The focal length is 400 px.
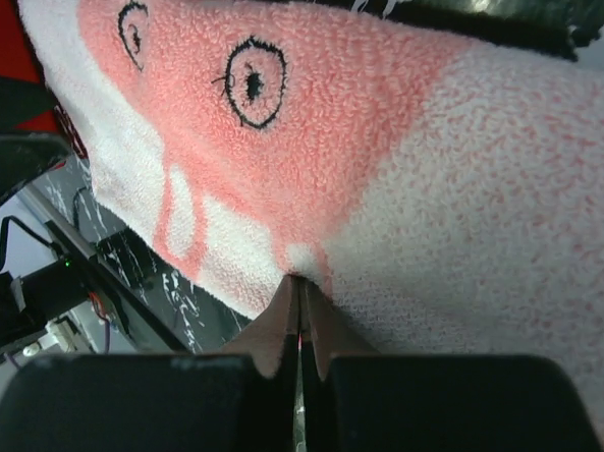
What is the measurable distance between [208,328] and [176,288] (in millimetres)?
38

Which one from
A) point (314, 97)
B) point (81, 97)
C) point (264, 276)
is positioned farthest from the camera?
point (81, 97)

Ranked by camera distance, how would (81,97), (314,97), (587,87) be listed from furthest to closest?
(81,97)
(314,97)
(587,87)

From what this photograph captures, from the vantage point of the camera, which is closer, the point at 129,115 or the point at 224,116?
the point at 224,116

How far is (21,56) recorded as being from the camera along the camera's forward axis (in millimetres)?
275

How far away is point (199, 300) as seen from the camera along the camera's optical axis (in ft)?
0.872

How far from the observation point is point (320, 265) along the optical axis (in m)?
0.116

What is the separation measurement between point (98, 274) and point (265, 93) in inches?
17.03

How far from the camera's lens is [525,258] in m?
0.074

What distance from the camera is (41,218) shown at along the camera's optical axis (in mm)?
576

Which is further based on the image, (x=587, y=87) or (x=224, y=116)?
(x=224, y=116)

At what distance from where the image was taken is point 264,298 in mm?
146

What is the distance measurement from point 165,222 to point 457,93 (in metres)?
0.138

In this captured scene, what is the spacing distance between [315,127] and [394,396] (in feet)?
0.228

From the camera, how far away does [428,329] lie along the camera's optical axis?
9.8 centimetres

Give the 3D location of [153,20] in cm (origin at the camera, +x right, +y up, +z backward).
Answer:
(-4.2, 5.7, -11.2)

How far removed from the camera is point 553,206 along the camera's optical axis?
0.221ft

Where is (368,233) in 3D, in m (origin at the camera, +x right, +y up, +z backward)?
(0.016, -0.002, -0.094)

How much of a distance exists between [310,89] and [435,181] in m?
0.034

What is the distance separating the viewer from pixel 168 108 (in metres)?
0.123

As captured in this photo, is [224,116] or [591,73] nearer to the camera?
[591,73]

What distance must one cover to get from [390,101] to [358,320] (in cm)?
6.2

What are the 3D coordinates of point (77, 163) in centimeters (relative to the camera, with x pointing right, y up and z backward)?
(-18.2, 5.1, -32.4)
